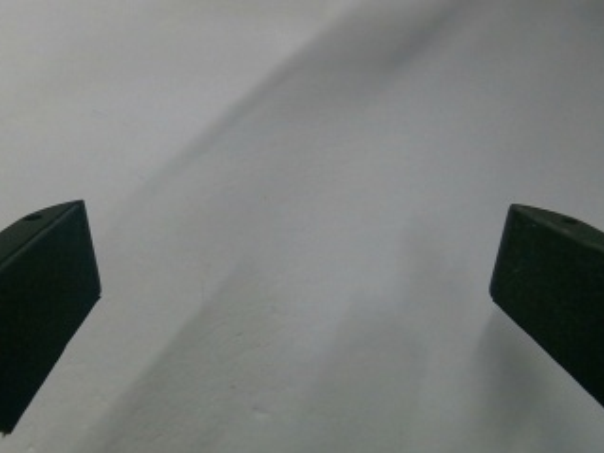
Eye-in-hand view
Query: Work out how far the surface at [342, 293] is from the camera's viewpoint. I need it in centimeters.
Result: 12.7 centimeters
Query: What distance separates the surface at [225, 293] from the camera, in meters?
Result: 0.128 meters
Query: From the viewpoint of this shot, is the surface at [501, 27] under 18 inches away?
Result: yes
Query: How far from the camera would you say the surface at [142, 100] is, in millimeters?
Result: 181 millimeters
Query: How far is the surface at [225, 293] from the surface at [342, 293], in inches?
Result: 1.4 inches
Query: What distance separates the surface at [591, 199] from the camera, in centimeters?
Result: 14.3 centimeters
